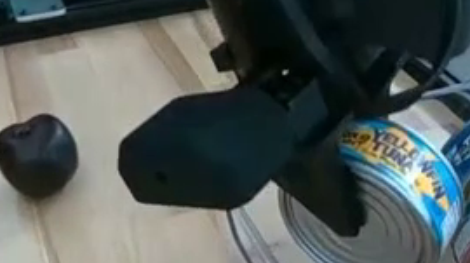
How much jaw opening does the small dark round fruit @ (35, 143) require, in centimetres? 5.1 cm
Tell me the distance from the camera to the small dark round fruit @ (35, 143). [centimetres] 38.2 cm
